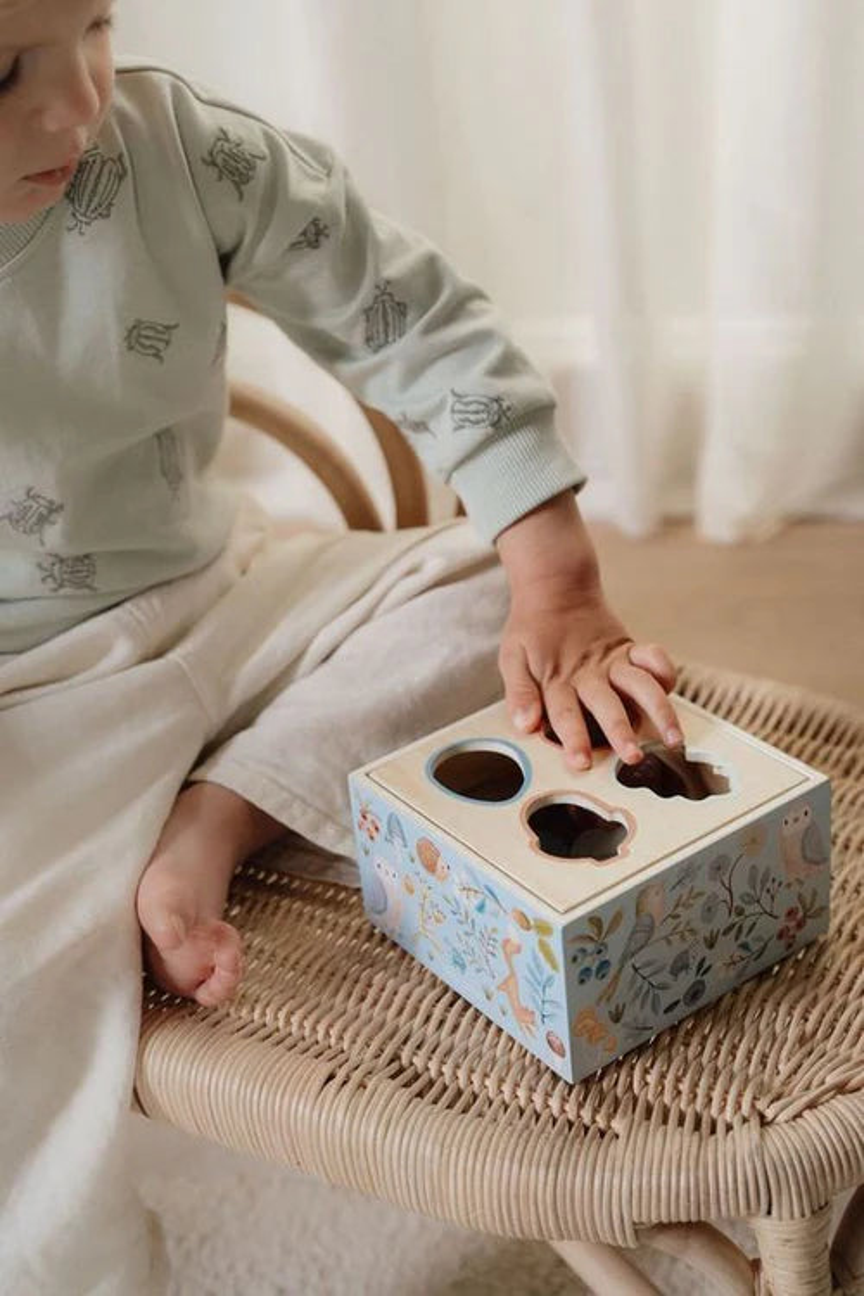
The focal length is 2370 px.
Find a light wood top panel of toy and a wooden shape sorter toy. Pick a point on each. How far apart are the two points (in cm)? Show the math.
Light wood top panel of toy: at (591, 794), depth ≈ 93.7 cm
Wooden shape sorter toy: at (591, 873), depth ≈ 88.3 cm
Difference across the image ≈ 2.6 cm
Depth difference = 93.7 - 88.3 = 5.4 cm
Distance = √(difference across the image² + depth difference²) = √(2.6² + 5.4²) = 6.0 cm
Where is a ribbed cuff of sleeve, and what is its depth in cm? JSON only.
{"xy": [514, 477], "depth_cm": 105.1}
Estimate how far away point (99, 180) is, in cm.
98.8
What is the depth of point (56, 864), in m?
0.974
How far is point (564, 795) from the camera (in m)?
0.940
